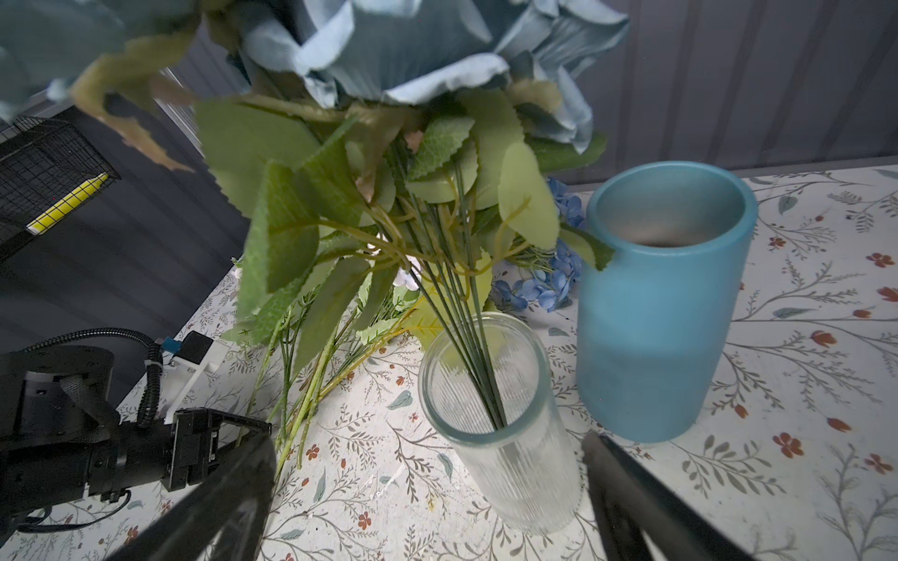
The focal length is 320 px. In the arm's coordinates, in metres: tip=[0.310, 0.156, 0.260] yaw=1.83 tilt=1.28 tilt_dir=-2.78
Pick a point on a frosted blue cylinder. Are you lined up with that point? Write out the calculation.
Frosted blue cylinder: pixel (665, 311)
Spot straight below the gripper: (525, 555)
Offset right in the picture ≈ 0.110 m
Offset up in the picture ≈ 0.070 m
Picture right, in the arm's axes = (cos(yaw), sin(yaw)) = (cos(1.83), sin(1.83)) = (-0.256, 0.967)
Picture up, in the arm's axes = (-sin(yaw), cos(yaw)) = (-0.967, -0.256)
Move = offset right * picture right + offset up * picture up = 0.110 * (-0.256, 0.967) + 0.070 * (-0.967, -0.256) = (-0.096, 0.088) m
Goal = tip + move = (0.310, 0.156) + (-0.096, 0.088) = (0.214, 0.244) m
Length of the move = sqrt((-0.096)^2 + 0.088^2) = 0.130 m
Lined up (within 0.02 m)? 0.130 >= 0.02, so no
